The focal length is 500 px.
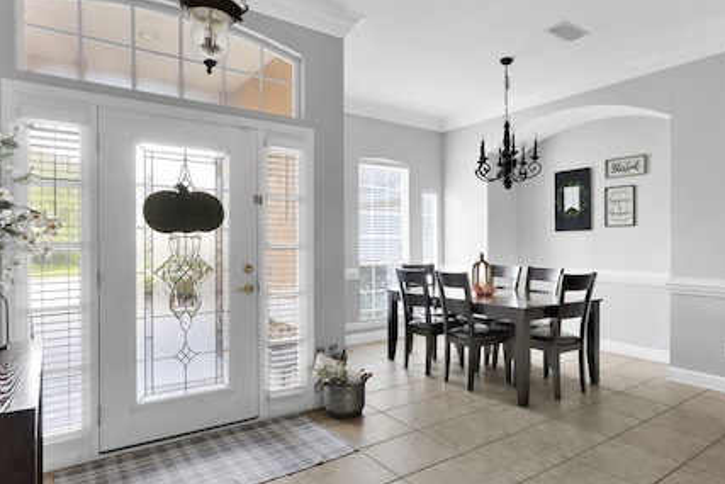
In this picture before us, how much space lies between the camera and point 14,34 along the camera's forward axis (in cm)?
287

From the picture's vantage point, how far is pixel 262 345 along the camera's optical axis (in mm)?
3555

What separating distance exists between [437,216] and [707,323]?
12.1 feet

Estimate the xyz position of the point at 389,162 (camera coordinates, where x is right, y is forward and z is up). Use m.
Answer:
(0.38, 6.38, 1.02)

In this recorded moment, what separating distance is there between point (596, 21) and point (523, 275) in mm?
2663

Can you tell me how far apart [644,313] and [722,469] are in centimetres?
268

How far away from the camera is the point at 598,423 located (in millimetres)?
3234

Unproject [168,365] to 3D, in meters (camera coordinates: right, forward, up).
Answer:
(-1.15, 3.27, -0.76)

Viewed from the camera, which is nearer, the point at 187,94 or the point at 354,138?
the point at 187,94

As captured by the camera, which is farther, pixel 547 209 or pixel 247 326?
pixel 547 209

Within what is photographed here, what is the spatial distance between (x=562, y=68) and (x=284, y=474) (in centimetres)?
419

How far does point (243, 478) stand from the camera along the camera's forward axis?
109 inches

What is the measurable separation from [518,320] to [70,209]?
9.68ft

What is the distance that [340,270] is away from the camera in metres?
3.90

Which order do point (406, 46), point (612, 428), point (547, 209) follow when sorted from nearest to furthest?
point (612, 428) → point (406, 46) → point (547, 209)

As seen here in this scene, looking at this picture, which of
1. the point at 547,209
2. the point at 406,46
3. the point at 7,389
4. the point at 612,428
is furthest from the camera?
the point at 547,209

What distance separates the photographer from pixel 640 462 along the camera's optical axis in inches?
104

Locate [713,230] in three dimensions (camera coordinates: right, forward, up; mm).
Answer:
(2909, 3753, 98)

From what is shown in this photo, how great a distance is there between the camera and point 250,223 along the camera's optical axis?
3.48 m

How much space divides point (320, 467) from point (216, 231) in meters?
1.59

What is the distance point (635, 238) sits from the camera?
198 inches

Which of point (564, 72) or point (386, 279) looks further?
point (386, 279)

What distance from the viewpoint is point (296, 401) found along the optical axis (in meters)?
3.72
